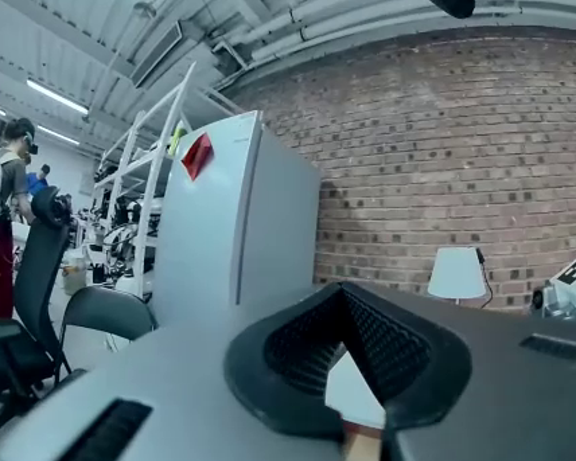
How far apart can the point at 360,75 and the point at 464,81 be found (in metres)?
0.684

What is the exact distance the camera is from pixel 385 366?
76mm

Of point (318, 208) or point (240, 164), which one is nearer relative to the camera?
point (240, 164)

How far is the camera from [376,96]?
972 mm

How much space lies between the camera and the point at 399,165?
2.910 feet

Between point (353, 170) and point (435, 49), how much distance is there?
3.315ft

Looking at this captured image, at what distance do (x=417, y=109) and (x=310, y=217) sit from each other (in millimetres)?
843

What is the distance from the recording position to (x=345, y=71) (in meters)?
1.111

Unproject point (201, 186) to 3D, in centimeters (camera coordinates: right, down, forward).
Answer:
(-32.5, -15.3, 74.1)

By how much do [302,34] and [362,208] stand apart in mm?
1337

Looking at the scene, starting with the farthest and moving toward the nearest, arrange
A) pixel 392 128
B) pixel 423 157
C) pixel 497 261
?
pixel 392 128 > pixel 423 157 > pixel 497 261

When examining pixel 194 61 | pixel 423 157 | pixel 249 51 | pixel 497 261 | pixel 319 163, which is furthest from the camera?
pixel 194 61

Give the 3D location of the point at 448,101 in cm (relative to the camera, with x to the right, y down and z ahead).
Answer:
(84.1, -66.8, 71.7)

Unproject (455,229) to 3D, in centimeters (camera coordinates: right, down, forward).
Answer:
(73.6, 2.8, 72.4)

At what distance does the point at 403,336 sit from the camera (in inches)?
2.57

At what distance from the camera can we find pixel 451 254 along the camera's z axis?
1.929 feet

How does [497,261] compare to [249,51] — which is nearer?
[497,261]

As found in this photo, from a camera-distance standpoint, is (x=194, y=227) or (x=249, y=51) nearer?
(x=194, y=227)

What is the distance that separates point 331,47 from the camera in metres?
1.201

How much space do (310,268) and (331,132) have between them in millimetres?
816

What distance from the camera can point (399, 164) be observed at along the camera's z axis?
0.887m

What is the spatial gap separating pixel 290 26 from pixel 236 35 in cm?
48.1

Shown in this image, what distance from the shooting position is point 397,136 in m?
0.892
